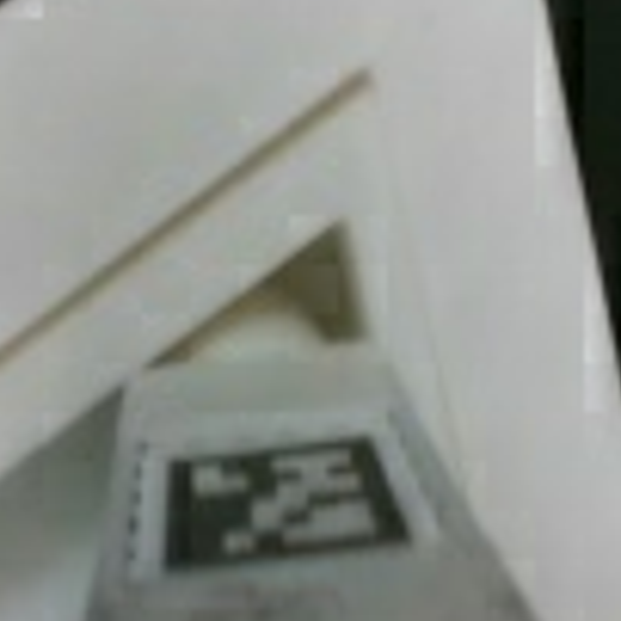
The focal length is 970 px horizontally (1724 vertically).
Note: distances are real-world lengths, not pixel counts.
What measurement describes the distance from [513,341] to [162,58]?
0.047m

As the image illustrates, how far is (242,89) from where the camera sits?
11.6cm

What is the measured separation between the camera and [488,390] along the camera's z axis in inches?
4.83

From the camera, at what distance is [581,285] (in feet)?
0.403

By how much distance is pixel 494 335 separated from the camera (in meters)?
0.122

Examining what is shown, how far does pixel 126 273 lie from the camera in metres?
0.117

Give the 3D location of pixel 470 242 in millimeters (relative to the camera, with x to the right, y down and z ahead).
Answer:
(20, -5, 121)

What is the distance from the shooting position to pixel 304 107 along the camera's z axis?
0.117 metres

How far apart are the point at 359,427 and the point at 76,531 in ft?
0.209

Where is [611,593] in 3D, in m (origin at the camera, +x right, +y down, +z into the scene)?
(0.039, 0.021, 0.127)

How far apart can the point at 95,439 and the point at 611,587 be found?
0.074 metres

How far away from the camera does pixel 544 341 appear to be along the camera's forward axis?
123 mm

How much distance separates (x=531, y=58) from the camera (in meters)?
0.119

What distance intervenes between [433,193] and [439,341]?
10 mm

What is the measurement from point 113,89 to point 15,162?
0.013 metres

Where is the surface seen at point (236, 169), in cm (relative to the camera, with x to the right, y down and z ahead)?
(-0.9, -1.0, 11.7)

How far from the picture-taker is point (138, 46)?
115 mm

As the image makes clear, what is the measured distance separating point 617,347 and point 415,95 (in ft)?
0.169
